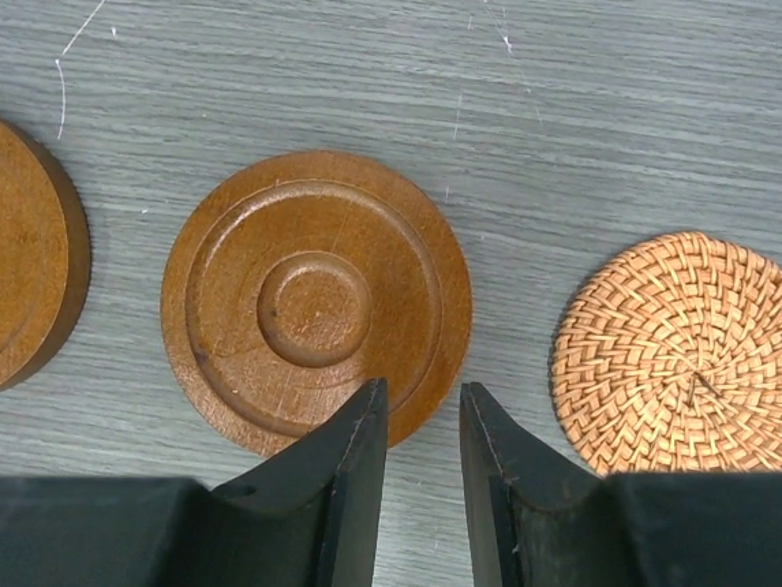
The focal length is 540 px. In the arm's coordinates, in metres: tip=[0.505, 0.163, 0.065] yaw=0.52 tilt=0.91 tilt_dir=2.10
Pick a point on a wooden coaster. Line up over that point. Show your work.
Wooden coaster: pixel (317, 302)
Where the gripper would land: (425, 383)
Error right in the picture ≈ -0.038 m
Error up in the picture ≈ 0.029 m
Picture right, in the arm's axes = (cos(yaw), sin(yaw)) = (cos(0.52), sin(0.52)) = (0.868, 0.497)
Picture up, in the arm's axes = (-sin(yaw), cos(yaw)) = (-0.497, 0.868)
Move = error right × picture right + error up × picture up = -0.038 × (0.868, 0.497) + 0.029 × (-0.497, 0.868) = (-0.047, 0.006) m
Goal = tip + move = (0.505, 0.163) + (-0.047, 0.006) = (0.458, 0.169) m
Distance to move = √((-0.047)² + 0.006²) = 0.047 m
Lined up to begin with (within 0.02 m)? 0.047 ≥ 0.02, so no
